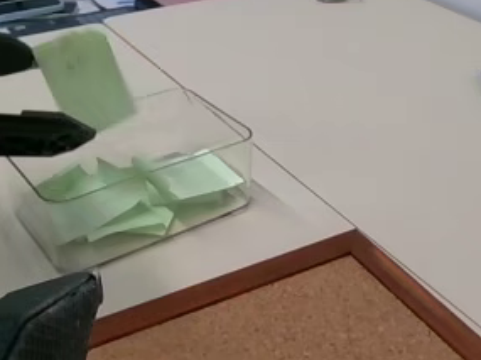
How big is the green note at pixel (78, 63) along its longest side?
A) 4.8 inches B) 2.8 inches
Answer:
B
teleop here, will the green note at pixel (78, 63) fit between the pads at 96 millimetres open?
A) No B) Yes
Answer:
B
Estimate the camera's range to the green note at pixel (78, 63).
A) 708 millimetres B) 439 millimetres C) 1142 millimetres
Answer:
B
